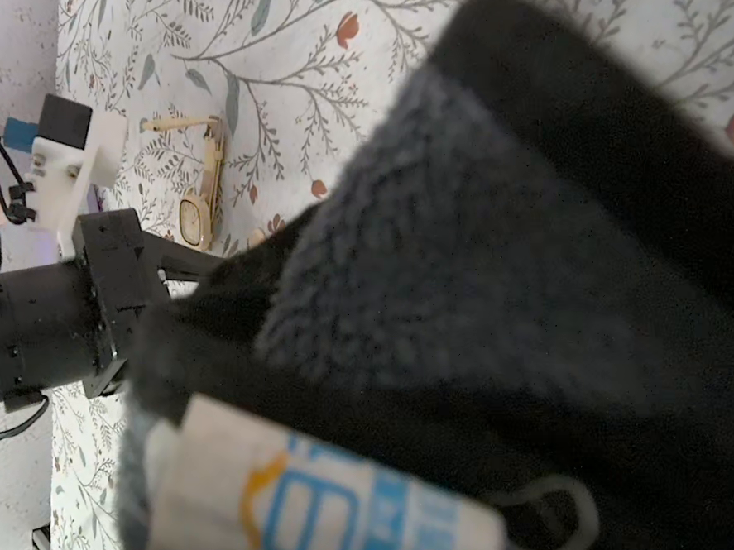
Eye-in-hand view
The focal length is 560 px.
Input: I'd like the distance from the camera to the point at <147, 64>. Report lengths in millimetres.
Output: 438 mm
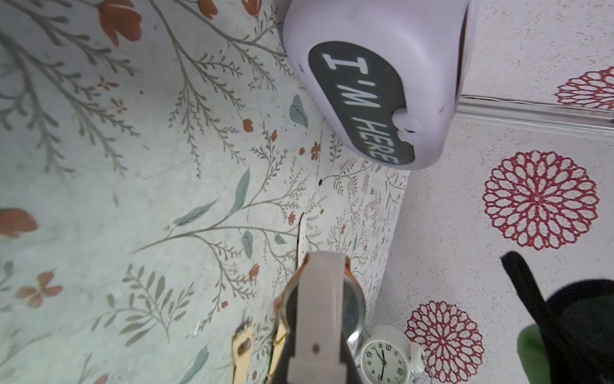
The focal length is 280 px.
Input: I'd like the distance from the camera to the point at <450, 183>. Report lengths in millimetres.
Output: 686 mm
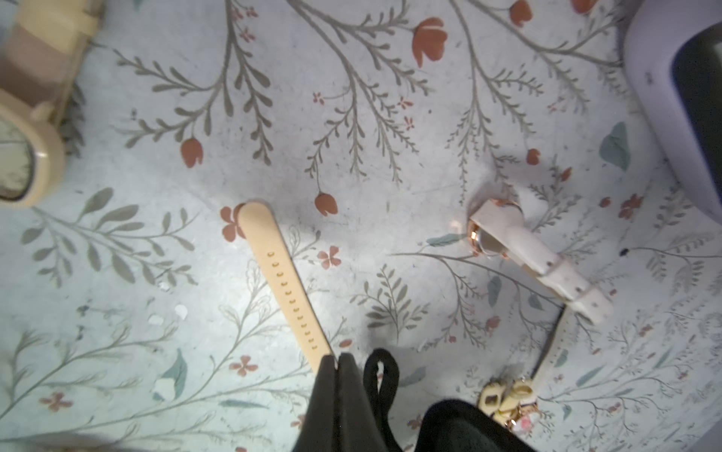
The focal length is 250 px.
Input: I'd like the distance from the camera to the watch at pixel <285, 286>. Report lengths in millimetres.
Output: 127 mm
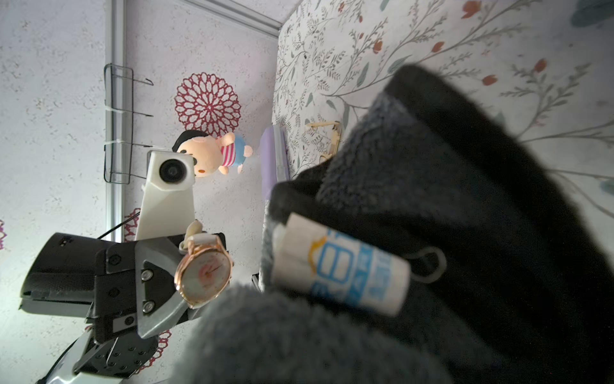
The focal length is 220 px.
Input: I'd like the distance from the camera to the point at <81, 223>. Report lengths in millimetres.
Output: 515 mm
